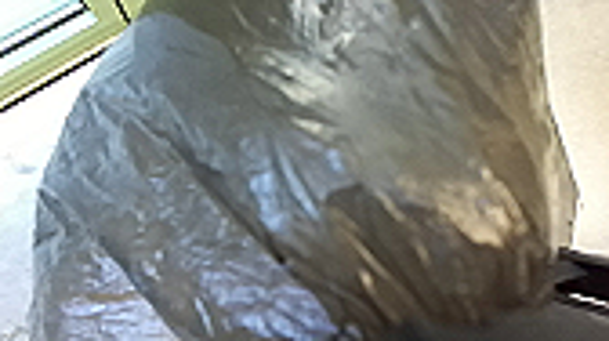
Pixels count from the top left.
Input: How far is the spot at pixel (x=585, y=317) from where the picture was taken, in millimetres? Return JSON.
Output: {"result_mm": 87}
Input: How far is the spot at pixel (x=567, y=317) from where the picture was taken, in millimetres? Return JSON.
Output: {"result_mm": 85}
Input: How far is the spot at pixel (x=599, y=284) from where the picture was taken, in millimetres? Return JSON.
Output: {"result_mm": 100}
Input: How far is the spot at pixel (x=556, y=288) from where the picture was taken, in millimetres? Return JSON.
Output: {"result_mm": 107}
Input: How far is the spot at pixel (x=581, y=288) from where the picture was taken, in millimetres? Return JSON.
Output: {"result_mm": 106}
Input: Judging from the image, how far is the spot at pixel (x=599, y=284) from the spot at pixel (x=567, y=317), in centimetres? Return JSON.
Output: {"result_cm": 2.7}
